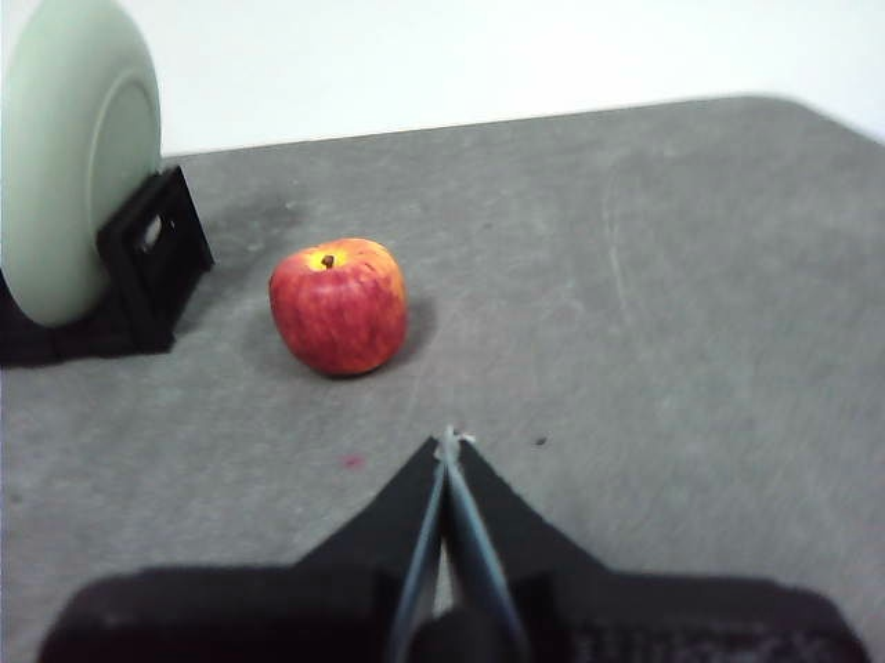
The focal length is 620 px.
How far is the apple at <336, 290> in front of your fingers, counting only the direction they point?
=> 19.4 cm
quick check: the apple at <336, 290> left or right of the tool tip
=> left
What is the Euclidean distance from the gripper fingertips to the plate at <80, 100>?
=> 30.1 cm
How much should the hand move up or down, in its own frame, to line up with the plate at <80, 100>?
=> up: 6.6 cm
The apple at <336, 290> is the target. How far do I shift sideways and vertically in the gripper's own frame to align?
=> left: 5.9 cm, down: 2.3 cm
